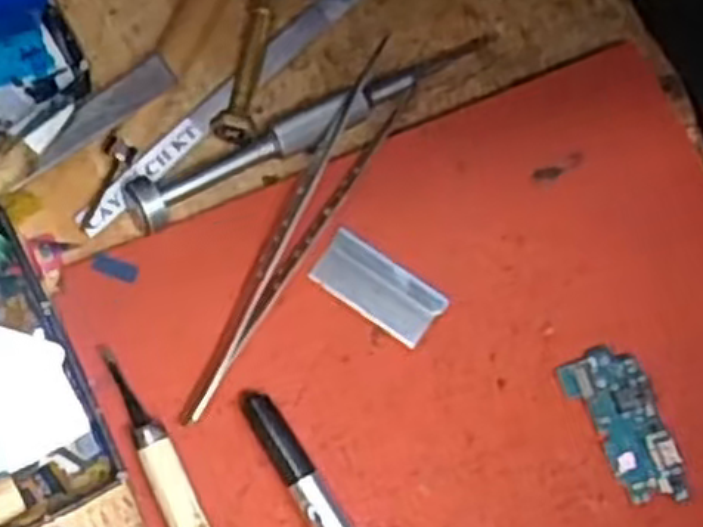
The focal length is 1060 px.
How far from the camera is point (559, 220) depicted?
337 millimetres

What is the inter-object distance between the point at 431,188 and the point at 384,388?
6.3 centimetres

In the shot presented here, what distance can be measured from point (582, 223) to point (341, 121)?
7.9cm

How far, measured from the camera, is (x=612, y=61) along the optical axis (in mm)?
353

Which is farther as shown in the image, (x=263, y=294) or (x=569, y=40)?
(x=569, y=40)

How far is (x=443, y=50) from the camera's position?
0.35 meters

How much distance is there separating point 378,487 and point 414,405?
0.03 m

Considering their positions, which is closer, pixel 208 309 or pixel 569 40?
pixel 208 309

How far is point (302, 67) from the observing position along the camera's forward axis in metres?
0.34

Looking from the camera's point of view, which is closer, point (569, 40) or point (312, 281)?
point (312, 281)

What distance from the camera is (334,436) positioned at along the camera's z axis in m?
0.31

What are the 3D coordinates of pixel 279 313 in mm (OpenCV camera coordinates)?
(-22, 15, 314)

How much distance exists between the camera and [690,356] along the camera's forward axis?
0.34 m

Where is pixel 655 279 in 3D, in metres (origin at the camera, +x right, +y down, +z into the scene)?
(0.089, 0.005, 0.339)

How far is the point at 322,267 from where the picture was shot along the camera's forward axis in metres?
0.32

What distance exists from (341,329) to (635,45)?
135 mm

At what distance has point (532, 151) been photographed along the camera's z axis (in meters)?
0.34

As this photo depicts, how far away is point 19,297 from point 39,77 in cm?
7.1

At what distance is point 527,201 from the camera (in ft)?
1.11

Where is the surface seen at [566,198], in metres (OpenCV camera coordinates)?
(0.063, -0.020, 0.339)

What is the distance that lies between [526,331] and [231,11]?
0.442 ft
